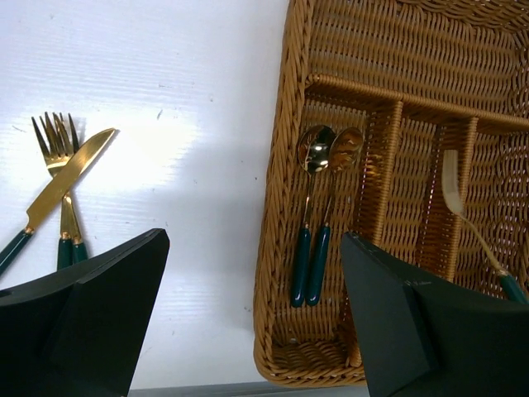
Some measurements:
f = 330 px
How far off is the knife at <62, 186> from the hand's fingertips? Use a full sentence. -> The gap between the jaw tips and the knife at <62, 186> is about 22 cm.
